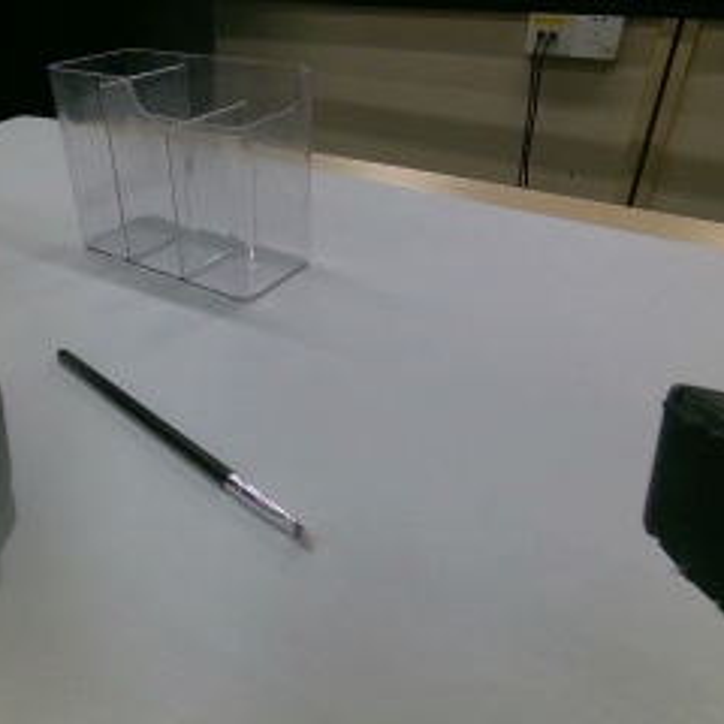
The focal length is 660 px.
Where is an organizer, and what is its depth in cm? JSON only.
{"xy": [185, 128], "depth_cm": 29.0}
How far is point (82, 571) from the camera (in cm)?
19.3
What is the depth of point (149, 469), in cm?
22.8
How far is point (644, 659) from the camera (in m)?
0.163
